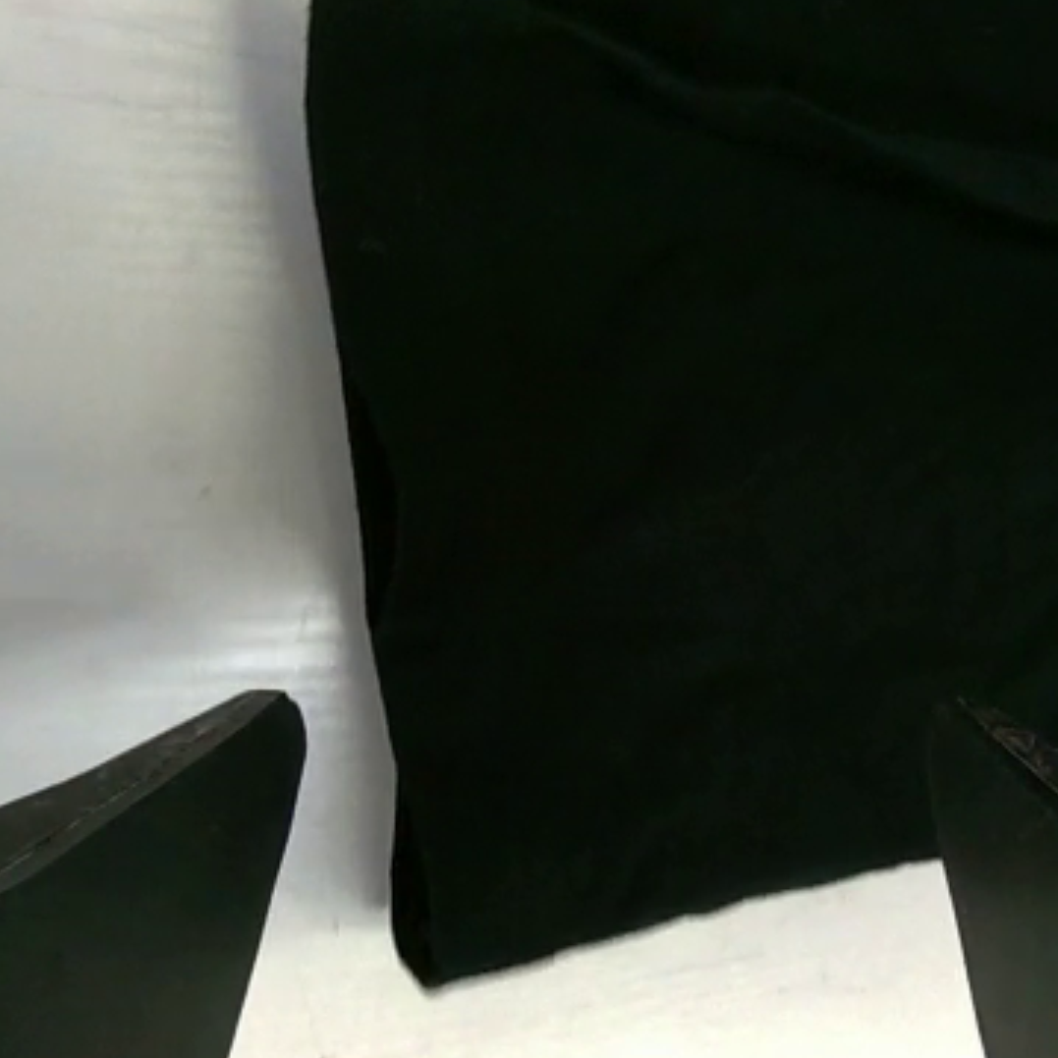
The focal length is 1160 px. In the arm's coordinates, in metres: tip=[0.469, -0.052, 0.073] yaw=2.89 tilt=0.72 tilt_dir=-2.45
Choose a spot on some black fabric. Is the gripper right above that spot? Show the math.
Black fabric: at (820, 369)
Where the gripper would land: (495, 621)
Offset right in the image ≈ 0.059 m
Offset up in the image ≈ 0.037 m
Image right, in the arm's axes = (cos(yaw), sin(yaw)) = (cos(2.89), sin(2.89)) = (-0.969, 0.249)
Image up, in the arm's axes = (-sin(yaw), cos(yaw)) = (-0.249, -0.969)
Move = offset right * image right + offset up * image up = 0.059 * (-0.969, 0.249) + 0.037 * (-0.249, -0.969) = (-0.066, -0.021) m
Goal = tip + move = (0.469, -0.052) + (-0.066, -0.021) = (0.403, -0.073) m
Length of the move = sqrt((-0.066)^2 + (-0.021)^2) = 0.069 m
Lined up (within 0.02 m)? 0.069 >= 0.02, so no
